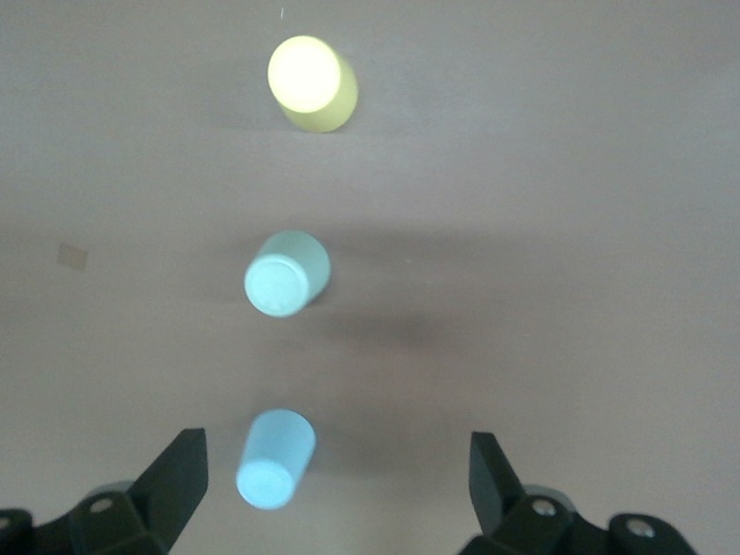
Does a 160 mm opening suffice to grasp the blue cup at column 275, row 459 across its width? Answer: yes
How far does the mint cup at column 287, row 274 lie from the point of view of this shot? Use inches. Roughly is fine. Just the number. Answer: 15
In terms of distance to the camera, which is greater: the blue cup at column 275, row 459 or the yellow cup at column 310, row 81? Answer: blue cup
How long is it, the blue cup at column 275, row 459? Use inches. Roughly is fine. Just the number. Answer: 4
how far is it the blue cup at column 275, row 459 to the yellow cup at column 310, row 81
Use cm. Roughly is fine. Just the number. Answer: 35
